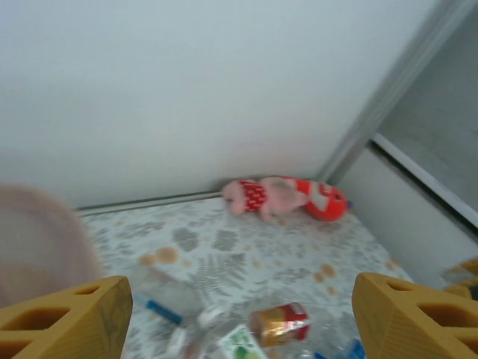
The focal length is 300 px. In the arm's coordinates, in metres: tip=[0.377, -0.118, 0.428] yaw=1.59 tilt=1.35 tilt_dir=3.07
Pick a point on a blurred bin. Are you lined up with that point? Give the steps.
Blurred bin: pixel (34, 239)
Where the gripper would land if lowered straight down: below the picture
Error right in the picture ≈ -0.126 m
Error up in the picture ≈ 0.106 m
Picture right, in the arm's axes = (cos(yaw), sin(yaw)) = (cos(1.59), sin(1.59)) = (-0.019, 1.000)
Picture up, in the arm's axes = (-sin(yaw), cos(yaw)) = (-1.000, -0.019)
Move = error right × picture right + error up × picture up = -0.126 × (-0.019, 1.000) + 0.106 × (-1.000, -0.019) = (-0.104, -0.128) m
Goal = tip + move = (0.377, -0.118) + (-0.104, -0.128) = (0.273, -0.246) m
Distance to move = √((-0.104)² + (-0.128)²) = 0.165 m
Lined up (within 0.02 m)? 0.165 ≥ 0.02, so no
